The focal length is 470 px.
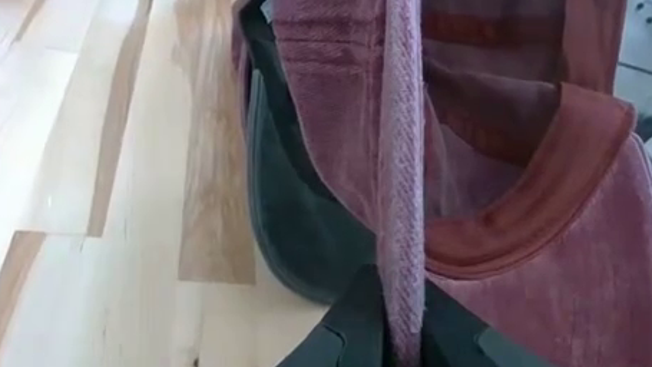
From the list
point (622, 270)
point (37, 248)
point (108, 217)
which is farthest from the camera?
point (108, 217)

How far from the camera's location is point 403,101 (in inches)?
3.45

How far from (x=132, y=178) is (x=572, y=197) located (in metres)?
0.261

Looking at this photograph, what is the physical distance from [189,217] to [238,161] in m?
0.067

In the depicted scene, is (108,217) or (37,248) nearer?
(37,248)

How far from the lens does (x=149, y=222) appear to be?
29.1cm

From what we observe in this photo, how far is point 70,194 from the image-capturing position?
11.27 inches

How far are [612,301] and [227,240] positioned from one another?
220mm

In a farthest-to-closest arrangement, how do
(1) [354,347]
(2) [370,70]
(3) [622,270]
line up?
(3) [622,270] → (2) [370,70] → (1) [354,347]

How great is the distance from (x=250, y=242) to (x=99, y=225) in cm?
9.0

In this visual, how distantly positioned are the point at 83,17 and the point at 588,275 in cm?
42.5

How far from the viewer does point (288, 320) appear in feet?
0.906

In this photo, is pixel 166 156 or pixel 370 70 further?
pixel 166 156

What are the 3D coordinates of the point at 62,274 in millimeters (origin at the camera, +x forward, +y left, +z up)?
(251, 141, -49)

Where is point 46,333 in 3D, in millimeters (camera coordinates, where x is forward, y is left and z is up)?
(229, 137, -74)

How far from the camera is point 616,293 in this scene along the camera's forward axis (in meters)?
0.152

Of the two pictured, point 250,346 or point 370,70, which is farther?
point 250,346

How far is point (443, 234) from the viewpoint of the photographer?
0.162 m

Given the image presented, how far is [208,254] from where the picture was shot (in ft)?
0.949

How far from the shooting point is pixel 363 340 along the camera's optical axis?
68 mm

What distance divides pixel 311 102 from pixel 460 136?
0.077 metres

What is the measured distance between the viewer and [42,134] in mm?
310

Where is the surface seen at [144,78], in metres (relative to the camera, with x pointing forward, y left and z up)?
(0.380, 0.145, 0.084)
